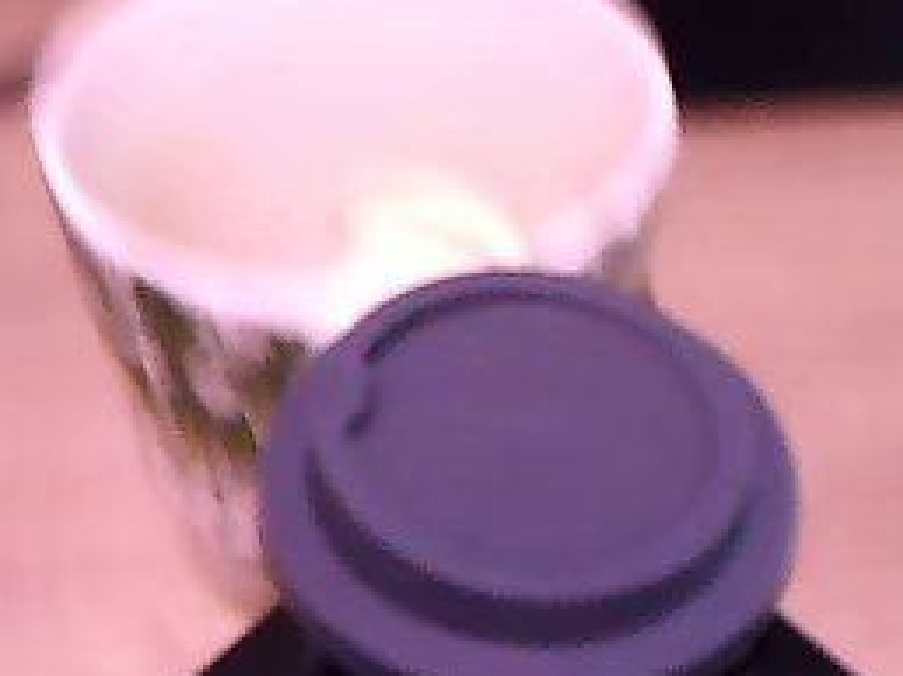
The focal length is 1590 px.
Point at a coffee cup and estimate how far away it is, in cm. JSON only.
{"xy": [355, 180], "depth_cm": 25.9}
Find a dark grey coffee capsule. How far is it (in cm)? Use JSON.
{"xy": [533, 492], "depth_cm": 10.1}
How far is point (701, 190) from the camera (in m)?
0.304
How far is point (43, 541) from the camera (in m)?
0.247
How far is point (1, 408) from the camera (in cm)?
26.8
